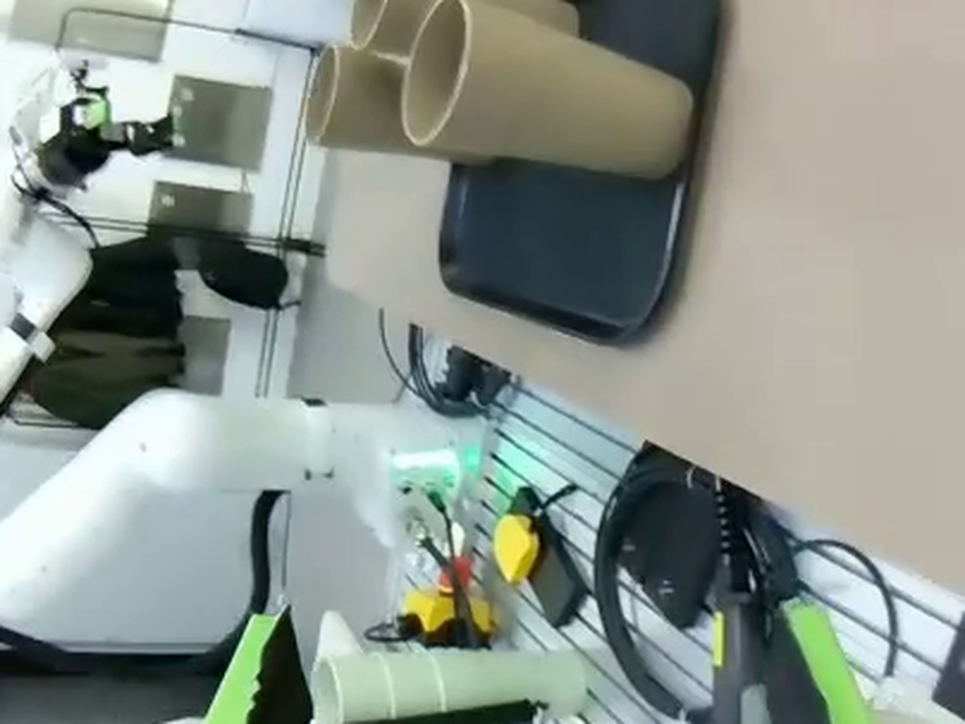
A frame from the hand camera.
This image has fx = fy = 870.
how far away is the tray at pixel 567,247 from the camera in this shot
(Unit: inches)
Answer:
That's 24 inches.
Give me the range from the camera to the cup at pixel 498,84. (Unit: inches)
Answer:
The cup at pixel 498,84 sits about 17 inches away.
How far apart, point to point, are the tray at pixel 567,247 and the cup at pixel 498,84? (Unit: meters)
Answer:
Looks like 0.20 meters.
